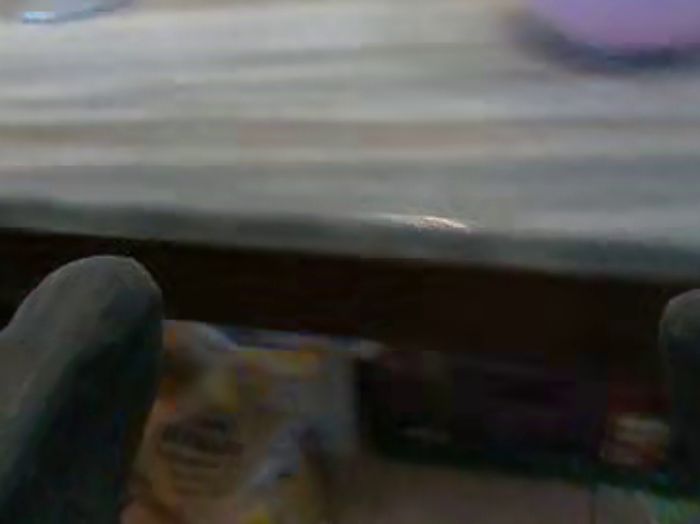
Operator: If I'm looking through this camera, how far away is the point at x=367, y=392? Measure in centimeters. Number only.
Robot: 100.7
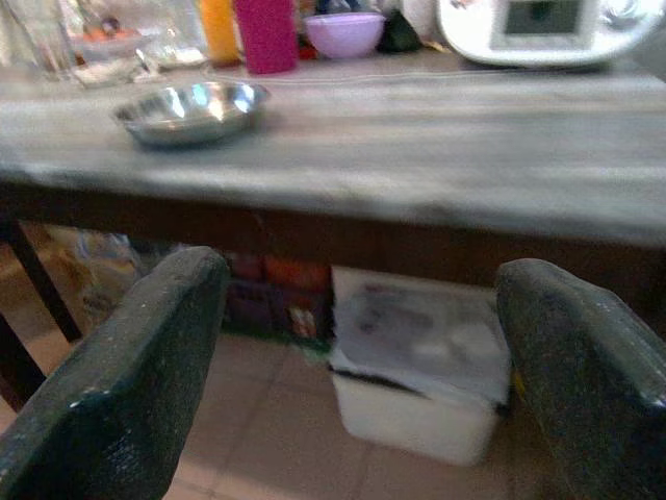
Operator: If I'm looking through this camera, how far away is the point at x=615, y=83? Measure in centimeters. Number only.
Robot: 50.0
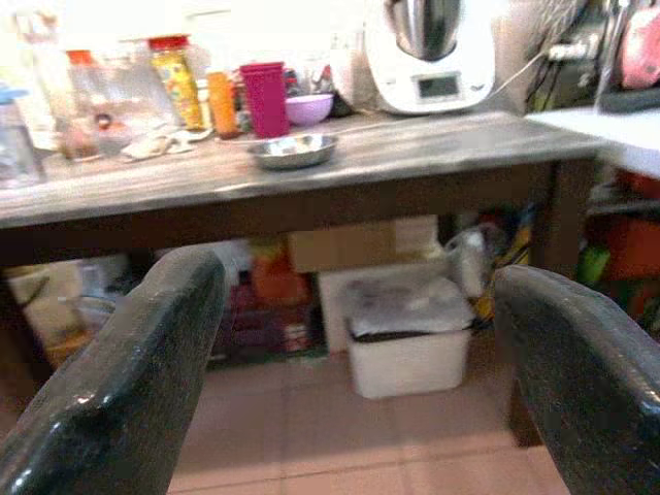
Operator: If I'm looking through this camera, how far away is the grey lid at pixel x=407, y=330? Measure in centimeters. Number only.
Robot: 102.9
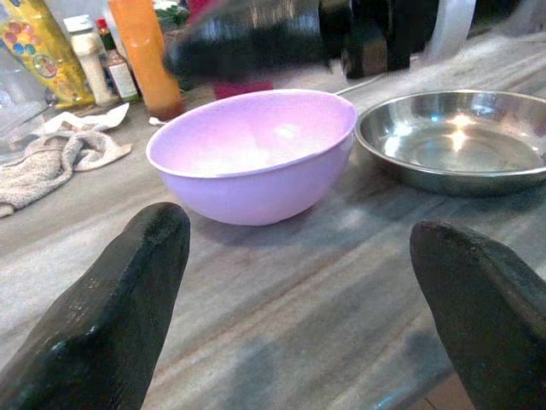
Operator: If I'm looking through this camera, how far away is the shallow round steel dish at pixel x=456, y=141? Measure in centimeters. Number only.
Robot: 28.2
